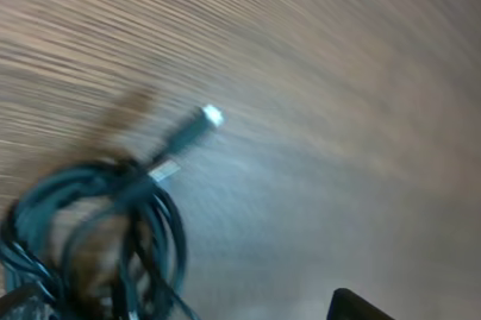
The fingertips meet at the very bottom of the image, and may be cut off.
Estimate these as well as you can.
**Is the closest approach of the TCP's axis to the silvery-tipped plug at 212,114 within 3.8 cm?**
yes

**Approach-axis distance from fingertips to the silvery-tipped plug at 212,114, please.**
0.114 m

